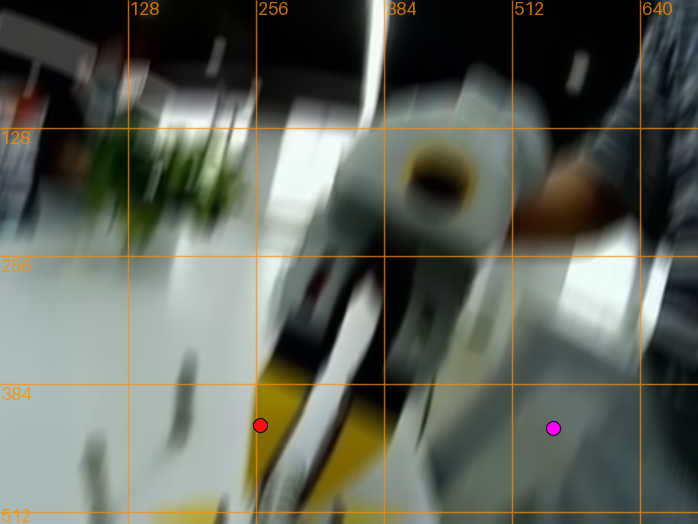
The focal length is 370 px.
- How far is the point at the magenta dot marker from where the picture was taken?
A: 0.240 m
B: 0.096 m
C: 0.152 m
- A
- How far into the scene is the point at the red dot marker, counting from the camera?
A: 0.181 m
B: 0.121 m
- B
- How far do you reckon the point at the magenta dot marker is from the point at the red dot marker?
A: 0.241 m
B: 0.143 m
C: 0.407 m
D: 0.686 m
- A
